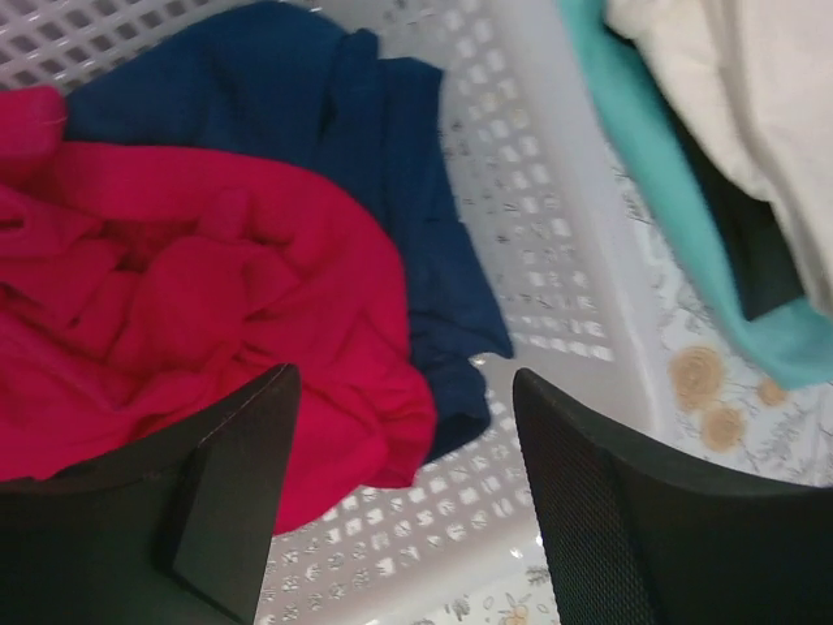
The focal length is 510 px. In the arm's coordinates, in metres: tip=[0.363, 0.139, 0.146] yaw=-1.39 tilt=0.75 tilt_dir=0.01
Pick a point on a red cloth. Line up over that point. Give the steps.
Red cloth: at (169, 272)
Where the gripper would land: (375, 334)
Gap right in the image ≈ -0.085 m
Gap up in the image ≈ 0.027 m
Image right, in the arm's axes = (cos(yaw), sin(yaw)) = (cos(-1.39), sin(-1.39)) = (0.180, -0.984)
Image up, in the arm's axes = (-sin(yaw), cos(yaw)) = (0.984, 0.180)
Move = gap right · image right + gap up · image up = -0.085 · (0.180, -0.984) + 0.027 · (0.984, 0.180) = (0.011, 0.089) m
Target = tip + move = (0.363, 0.139) + (0.011, 0.089) = (0.374, 0.228) m
Length of the move = √(0.011² + 0.089²) = 0.090 m
Lined up before moving (within 0.02 m)? 0.090 ≥ 0.02, so no
